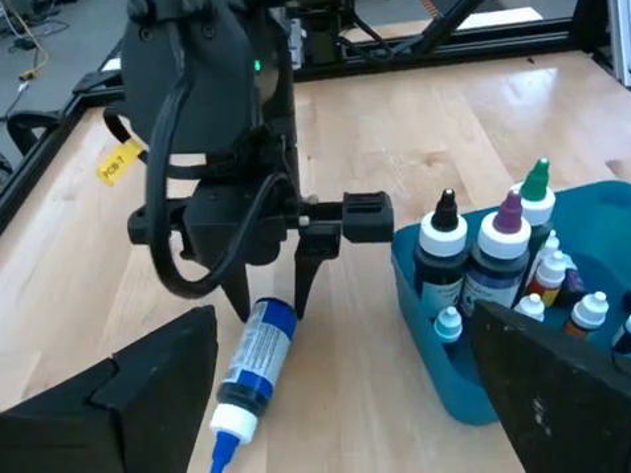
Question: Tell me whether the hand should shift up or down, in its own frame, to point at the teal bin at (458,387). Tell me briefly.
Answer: Go down.

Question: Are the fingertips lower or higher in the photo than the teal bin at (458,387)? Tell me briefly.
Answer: The fingertips are higher in the photo.

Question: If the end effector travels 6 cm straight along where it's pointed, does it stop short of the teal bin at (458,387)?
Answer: Yes.

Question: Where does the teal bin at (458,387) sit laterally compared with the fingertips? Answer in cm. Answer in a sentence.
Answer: Measured left/right from the fingertips, the teal bin at (458,387) sits 7.5 cm right.

